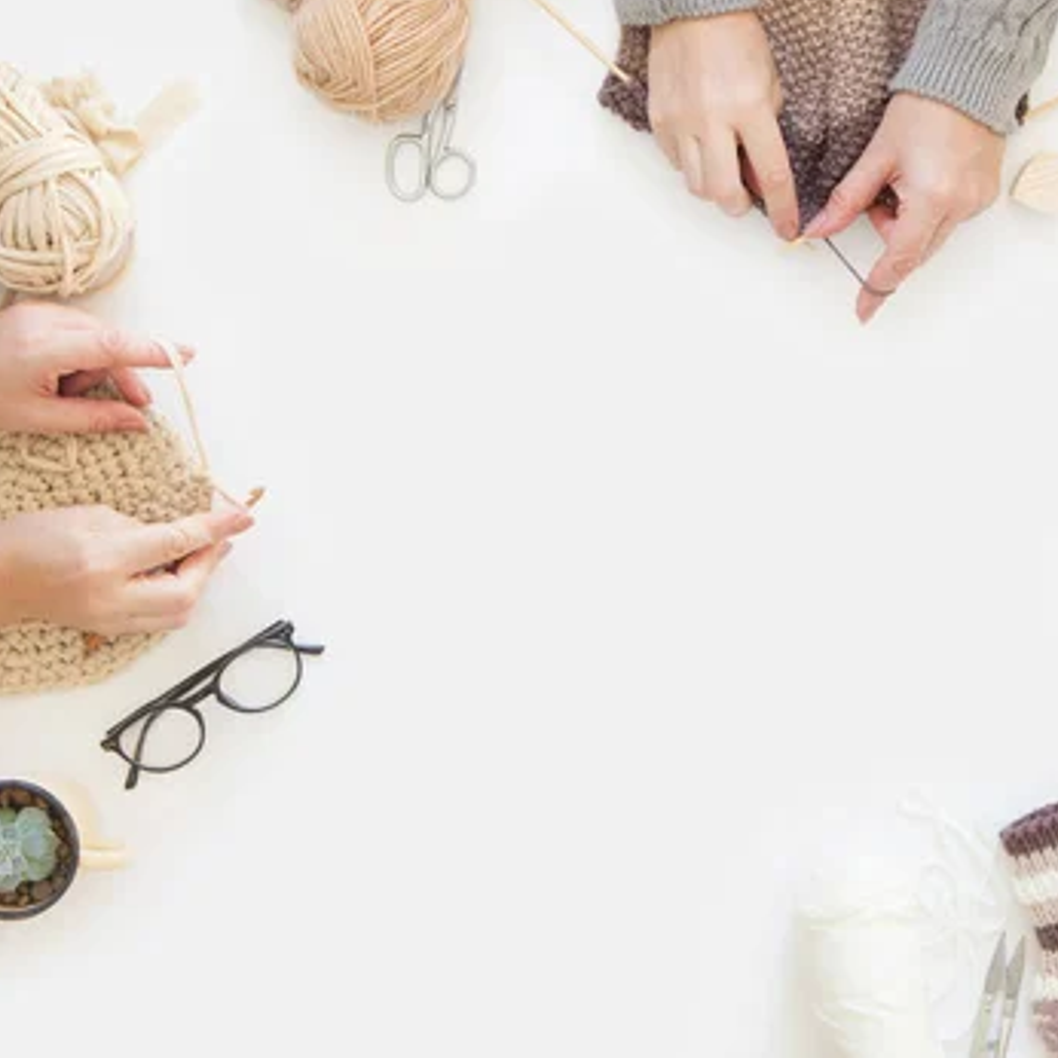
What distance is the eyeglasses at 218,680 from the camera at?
51.7 inches.
